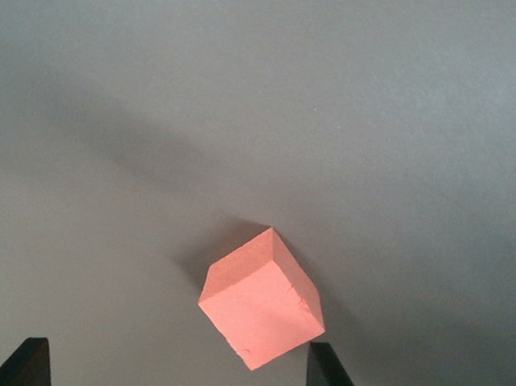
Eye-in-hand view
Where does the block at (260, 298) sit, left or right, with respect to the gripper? right
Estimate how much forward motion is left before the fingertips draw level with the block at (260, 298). roughly 11.4 cm
